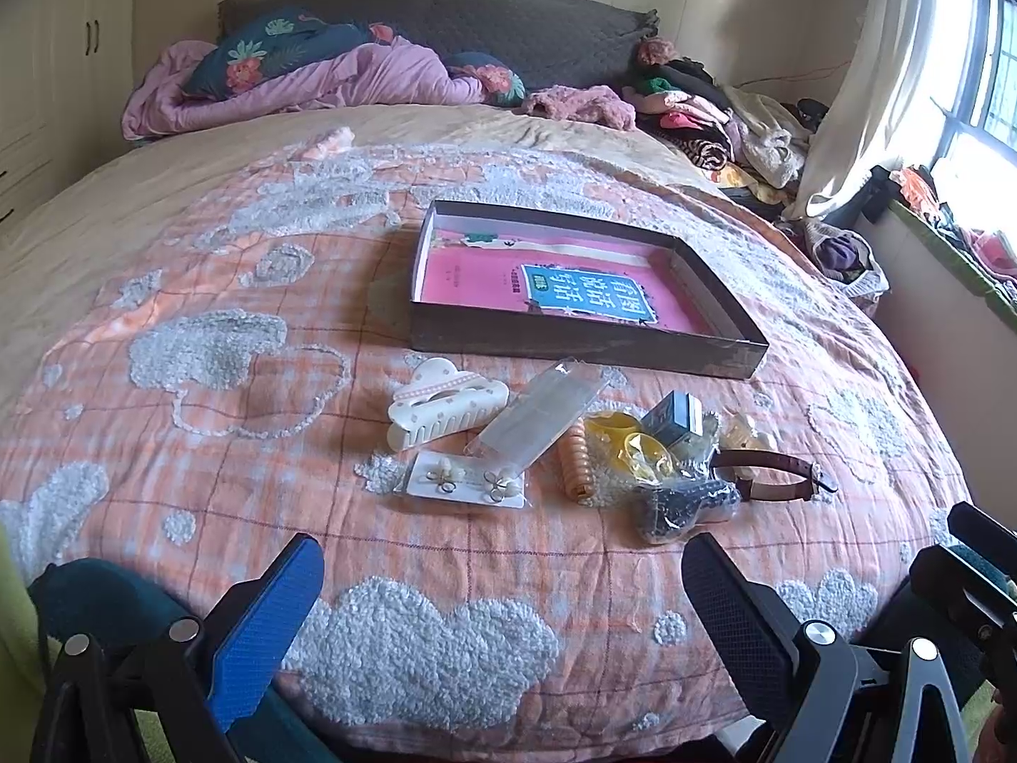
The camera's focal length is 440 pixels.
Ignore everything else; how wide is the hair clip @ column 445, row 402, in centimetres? 4.8 centimetres
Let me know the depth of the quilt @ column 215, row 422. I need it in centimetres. 24.8 centimetres
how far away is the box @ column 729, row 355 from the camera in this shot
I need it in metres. 0.332 metres
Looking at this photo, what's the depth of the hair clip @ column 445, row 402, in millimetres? 250 millimetres
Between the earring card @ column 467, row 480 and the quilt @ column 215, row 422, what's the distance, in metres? 0.173 metres
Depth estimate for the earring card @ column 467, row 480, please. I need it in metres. 0.242 metres
